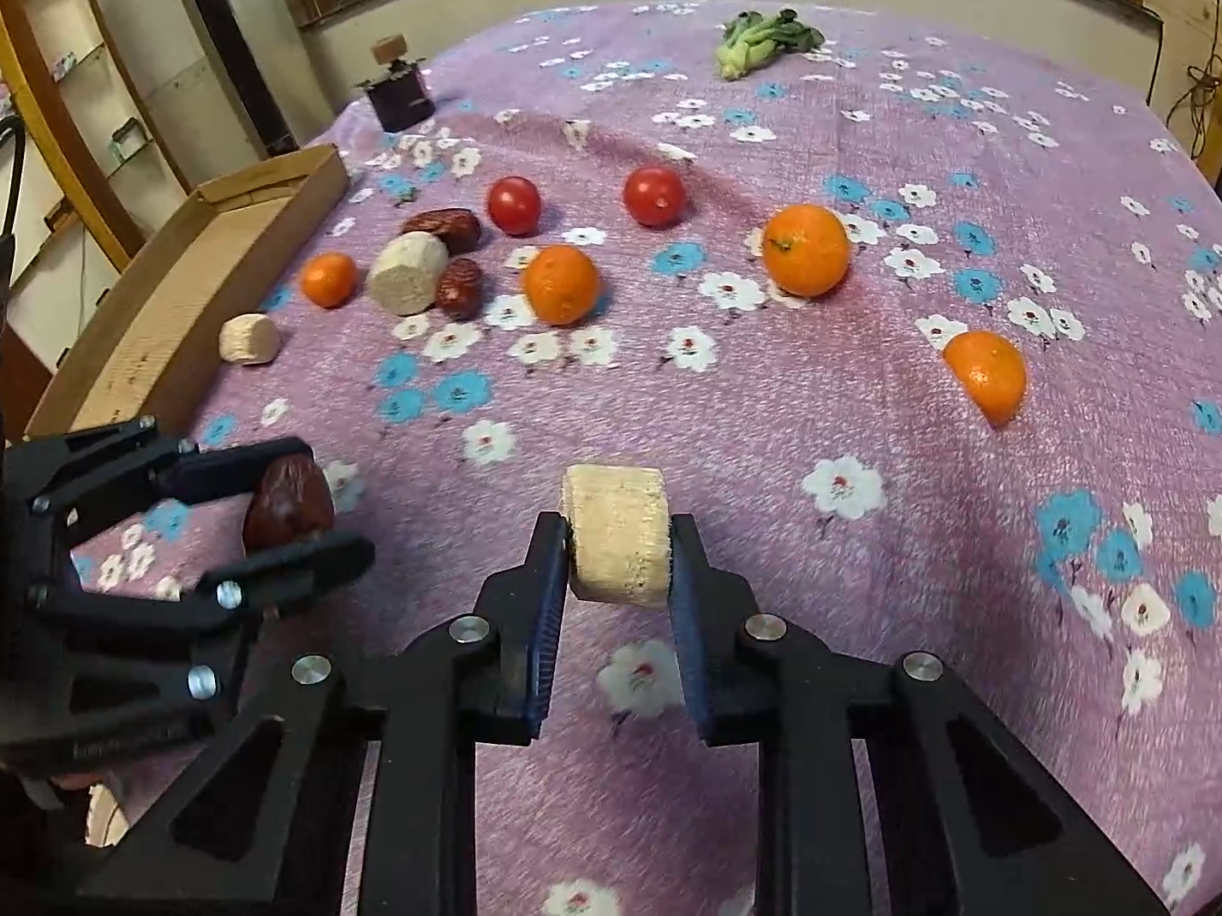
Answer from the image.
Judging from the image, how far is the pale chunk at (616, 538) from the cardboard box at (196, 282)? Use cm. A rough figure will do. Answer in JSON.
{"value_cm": 42}

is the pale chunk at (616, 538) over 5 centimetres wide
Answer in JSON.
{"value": false}

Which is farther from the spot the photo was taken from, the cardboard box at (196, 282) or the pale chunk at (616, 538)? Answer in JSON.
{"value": "cardboard box"}

